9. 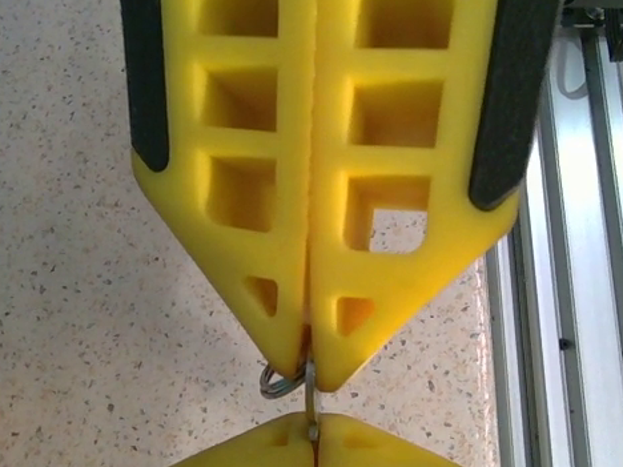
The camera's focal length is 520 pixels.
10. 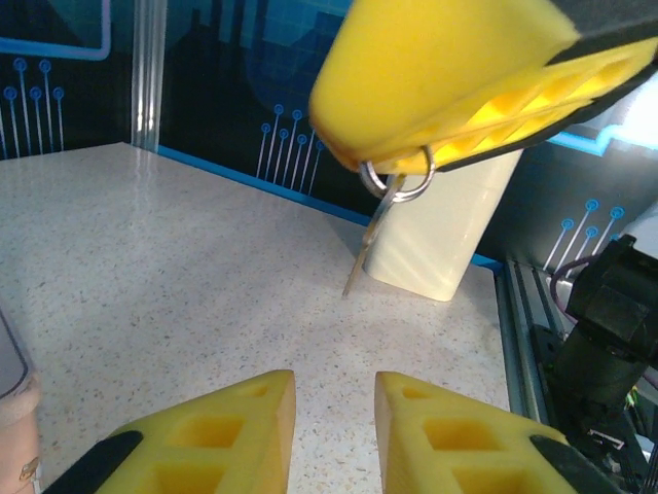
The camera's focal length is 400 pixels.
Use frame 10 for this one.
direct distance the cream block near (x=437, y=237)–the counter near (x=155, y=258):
31.3 centimeters
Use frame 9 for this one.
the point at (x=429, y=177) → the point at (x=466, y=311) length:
21.2 centimeters
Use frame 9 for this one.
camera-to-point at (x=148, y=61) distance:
6.6 centimeters
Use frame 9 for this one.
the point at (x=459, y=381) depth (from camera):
25.1 centimeters
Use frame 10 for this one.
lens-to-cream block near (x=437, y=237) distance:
45.9 centimeters
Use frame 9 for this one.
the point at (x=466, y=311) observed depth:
25.9 centimeters
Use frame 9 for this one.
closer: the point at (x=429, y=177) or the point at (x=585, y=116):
The point at (x=429, y=177)
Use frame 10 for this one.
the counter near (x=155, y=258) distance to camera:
43.0 centimeters
